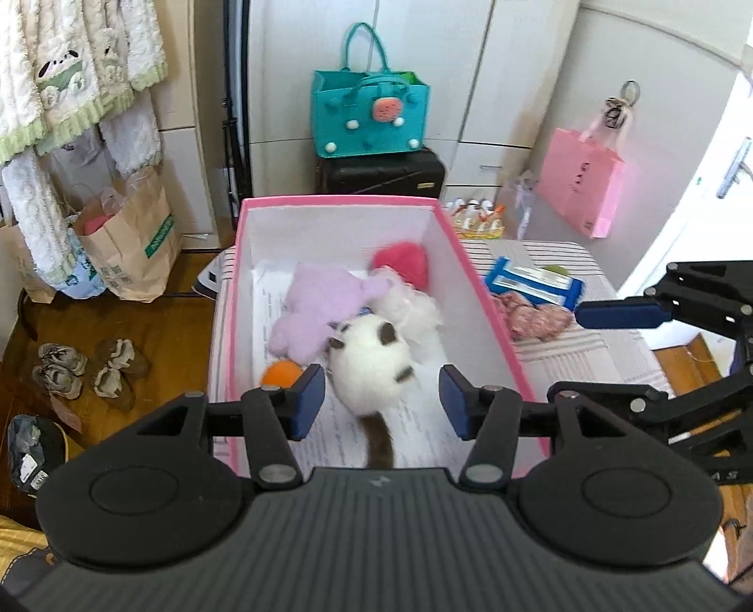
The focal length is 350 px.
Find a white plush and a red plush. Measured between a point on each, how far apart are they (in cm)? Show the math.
White plush: at (370, 358), depth ≈ 27.5 cm
Red plush: at (406, 258), depth ≈ 39.0 cm
Offset in the image plane ≈ 9.7 cm
Depth offset = 39.0 - 27.5 = 11.5 cm
Total distance = √(offset in the image plane² + depth offset²) = √(9.7² + 11.5²) = 15.0 cm
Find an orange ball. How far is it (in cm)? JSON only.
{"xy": [283, 373], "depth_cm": 28.6}
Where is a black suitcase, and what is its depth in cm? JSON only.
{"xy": [417, 173], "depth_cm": 91.7}
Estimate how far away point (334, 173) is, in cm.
85.8
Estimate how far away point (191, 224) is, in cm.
118.6
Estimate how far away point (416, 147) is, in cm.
90.2
